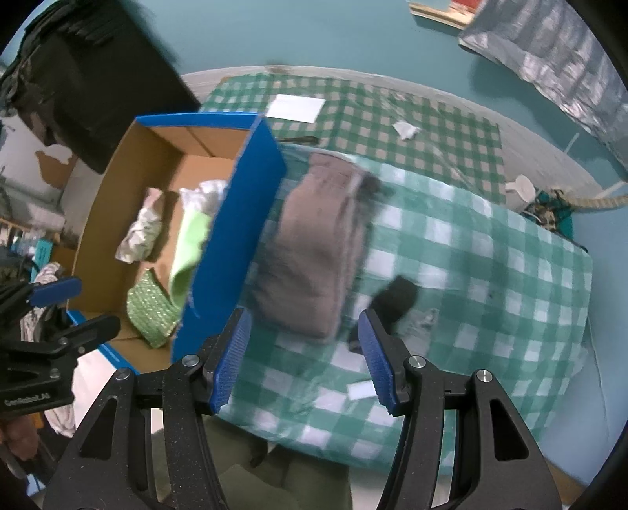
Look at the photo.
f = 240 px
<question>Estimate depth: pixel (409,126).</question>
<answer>640 millimeters</answer>
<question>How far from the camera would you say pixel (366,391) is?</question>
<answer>235 millimeters</answer>
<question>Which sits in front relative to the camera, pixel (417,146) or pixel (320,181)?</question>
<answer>pixel (320,181)</answer>
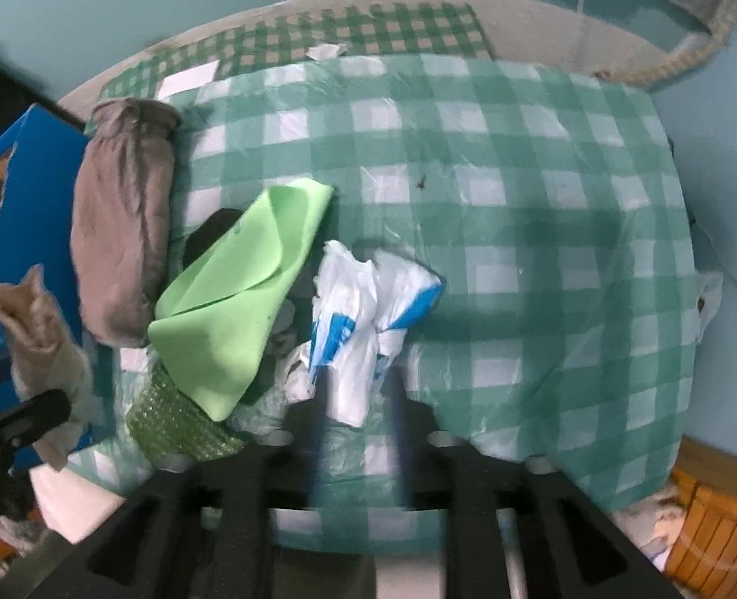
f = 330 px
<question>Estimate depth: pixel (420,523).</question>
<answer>192 millimeters</answer>
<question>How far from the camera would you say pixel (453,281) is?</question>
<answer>202 millimeters</answer>
